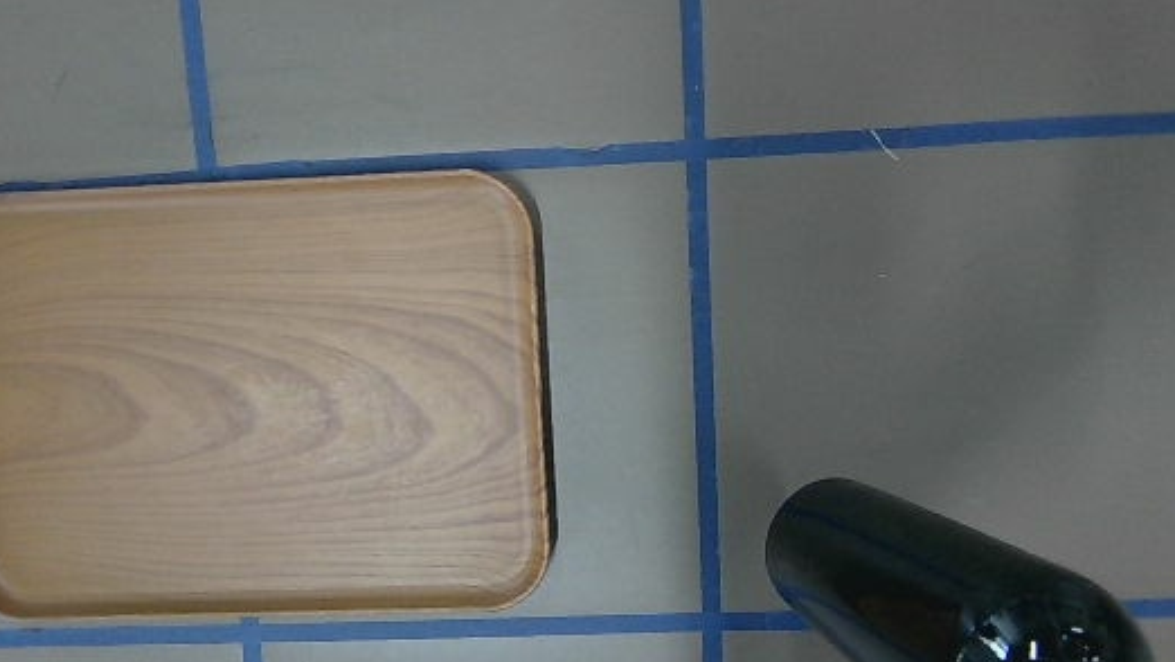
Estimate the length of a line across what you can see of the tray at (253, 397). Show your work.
Real span: about 22.2 cm
Edges: (227, 185), (249, 610)
Apparent span = sqrt((249 - 227)^2 + (610 - 185)^2) = 426 px
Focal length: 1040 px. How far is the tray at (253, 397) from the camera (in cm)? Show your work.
Distance = focal length * real span / apparent span = 1040 * 22.2 / 426 = 54.2 cm
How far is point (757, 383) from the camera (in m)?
0.522
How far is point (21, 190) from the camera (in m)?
0.530
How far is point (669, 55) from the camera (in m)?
0.505
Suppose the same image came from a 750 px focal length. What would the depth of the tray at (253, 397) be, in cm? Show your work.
Distance = focal length * real span / apparent span = 750 * 22.2 / 426 = 39.1 cm
